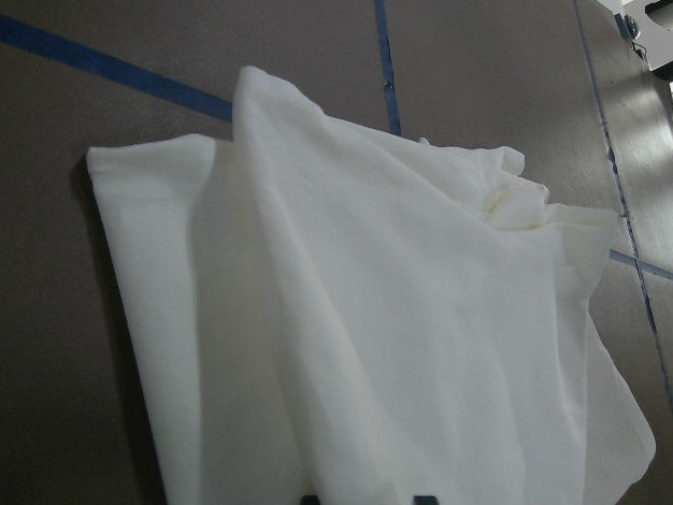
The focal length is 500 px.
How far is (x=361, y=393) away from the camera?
187 mm

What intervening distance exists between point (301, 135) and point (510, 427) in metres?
0.188

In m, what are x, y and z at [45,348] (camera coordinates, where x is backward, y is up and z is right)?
(-0.145, -0.028, -0.085)

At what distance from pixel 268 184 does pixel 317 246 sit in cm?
3.6

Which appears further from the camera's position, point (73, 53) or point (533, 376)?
point (533, 376)

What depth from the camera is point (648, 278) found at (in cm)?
56.5

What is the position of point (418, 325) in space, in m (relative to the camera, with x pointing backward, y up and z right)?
(-0.241, -0.035, 0.040)

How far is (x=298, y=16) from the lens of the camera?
26.4 cm

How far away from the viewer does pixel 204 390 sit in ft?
0.559

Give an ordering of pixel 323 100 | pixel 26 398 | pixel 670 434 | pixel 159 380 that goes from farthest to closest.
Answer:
pixel 670 434 > pixel 323 100 > pixel 159 380 > pixel 26 398

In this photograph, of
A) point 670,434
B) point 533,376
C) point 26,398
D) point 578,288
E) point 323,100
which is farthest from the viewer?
point 670,434

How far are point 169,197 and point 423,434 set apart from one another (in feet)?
0.492

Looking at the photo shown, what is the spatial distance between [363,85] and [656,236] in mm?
524

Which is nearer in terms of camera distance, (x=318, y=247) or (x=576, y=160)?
(x=318, y=247)

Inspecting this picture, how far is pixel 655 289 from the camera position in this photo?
0.571 meters

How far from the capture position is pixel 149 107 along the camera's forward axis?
0.618 ft

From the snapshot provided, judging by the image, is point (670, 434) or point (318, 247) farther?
point (670, 434)

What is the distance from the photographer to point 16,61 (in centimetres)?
16.0

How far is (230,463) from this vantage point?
0.170 metres

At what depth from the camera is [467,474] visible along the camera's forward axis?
0.775 feet

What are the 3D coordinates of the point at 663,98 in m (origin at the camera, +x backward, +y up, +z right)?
(-0.918, 0.284, 0.602)

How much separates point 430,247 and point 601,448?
193mm
